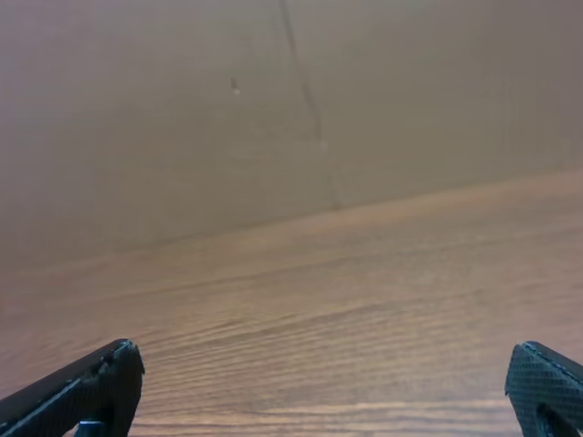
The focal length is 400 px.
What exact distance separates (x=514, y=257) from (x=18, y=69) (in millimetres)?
740

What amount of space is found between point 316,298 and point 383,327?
0.317 feet

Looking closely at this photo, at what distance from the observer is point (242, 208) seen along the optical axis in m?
0.673

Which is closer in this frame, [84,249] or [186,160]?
[186,160]

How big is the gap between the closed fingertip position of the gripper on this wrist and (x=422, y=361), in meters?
0.260

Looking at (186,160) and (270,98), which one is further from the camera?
(186,160)

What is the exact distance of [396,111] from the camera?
0.551 meters

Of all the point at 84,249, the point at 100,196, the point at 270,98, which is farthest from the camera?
the point at 84,249

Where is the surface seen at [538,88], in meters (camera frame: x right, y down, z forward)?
(0.331, -0.176, 0.499)

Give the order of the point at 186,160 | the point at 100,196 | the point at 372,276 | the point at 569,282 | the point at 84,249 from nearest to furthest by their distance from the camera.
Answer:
the point at 569,282, the point at 372,276, the point at 186,160, the point at 100,196, the point at 84,249

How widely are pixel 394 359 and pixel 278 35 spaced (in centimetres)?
43.6

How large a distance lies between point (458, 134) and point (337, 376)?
1.280 ft

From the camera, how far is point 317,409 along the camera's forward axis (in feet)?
1.017

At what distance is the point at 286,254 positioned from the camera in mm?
560

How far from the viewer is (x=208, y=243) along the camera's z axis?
0.680 metres

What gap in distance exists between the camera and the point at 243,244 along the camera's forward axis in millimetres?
633

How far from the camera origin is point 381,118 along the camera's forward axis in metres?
0.560

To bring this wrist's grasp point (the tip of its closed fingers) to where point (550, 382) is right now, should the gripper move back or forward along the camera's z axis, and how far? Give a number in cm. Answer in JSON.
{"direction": "back", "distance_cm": 2.1}

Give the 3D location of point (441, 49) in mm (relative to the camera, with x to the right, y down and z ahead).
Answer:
(198, -224, 504)

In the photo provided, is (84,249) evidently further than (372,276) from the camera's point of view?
Yes

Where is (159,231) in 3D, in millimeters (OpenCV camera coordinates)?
(-235, 23, 728)

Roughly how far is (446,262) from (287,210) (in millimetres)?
300

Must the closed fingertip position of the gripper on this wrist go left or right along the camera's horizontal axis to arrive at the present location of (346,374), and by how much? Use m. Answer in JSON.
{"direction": "right", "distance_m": 0.040}

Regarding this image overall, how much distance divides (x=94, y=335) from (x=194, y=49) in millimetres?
407

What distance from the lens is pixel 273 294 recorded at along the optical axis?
47.9cm

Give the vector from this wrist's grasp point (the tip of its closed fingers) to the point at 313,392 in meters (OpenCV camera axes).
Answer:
(0.011, 0.110, 0.231)

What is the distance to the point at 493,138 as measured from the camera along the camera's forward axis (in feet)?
1.773
